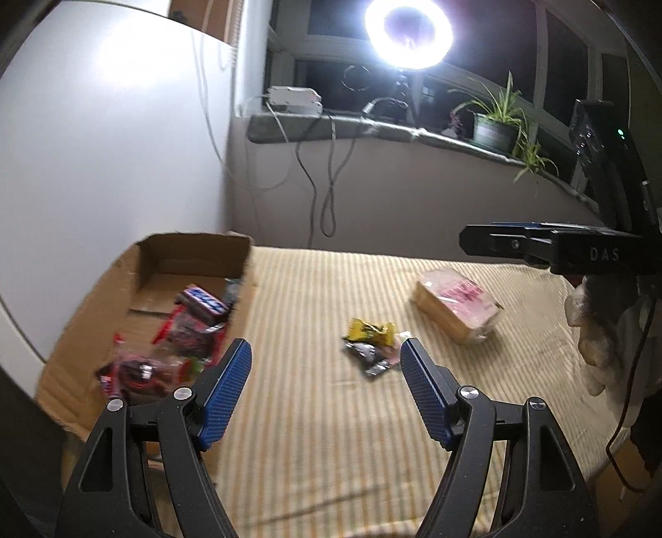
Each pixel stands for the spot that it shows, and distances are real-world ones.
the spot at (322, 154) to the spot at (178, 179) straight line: 14 inches
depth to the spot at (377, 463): 6 inches
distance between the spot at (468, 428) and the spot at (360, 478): 6 inches
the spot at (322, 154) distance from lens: 23 inches
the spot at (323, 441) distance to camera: 7 inches
